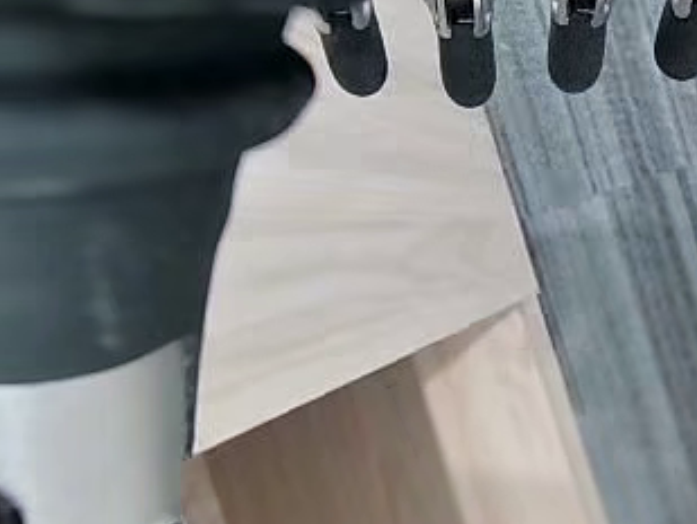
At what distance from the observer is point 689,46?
0.156 metres

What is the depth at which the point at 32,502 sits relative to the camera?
66 millimetres

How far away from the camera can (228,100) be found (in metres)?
0.059

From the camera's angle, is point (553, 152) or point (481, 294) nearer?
point (481, 294)

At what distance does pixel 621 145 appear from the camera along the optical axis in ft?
1.930

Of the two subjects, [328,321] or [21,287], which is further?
[328,321]

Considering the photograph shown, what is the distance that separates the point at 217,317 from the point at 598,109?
45.1 cm

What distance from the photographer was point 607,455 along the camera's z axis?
24.65 inches

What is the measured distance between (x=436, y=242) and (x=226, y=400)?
8.97 inches

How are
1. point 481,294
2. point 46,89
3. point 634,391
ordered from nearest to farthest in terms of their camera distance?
1. point 46,89
2. point 481,294
3. point 634,391

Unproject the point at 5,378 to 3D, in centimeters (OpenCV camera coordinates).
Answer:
(-2.6, 0.9, 5.9)

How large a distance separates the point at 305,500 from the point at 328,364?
15.87 inches

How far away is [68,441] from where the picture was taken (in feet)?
0.210

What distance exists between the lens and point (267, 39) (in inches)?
2.48

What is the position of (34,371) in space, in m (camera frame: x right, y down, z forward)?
(-0.024, 0.008, 0.059)

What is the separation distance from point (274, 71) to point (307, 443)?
63.1cm

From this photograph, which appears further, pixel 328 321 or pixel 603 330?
pixel 603 330

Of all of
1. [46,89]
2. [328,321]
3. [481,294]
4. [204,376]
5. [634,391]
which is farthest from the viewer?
[634,391]

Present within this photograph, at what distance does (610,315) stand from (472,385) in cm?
14.0

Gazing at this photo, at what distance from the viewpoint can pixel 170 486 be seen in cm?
7.8

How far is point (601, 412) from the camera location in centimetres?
62.4

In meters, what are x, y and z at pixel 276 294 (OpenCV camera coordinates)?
(-0.028, 0.013, 0.291)

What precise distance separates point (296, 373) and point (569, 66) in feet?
0.549
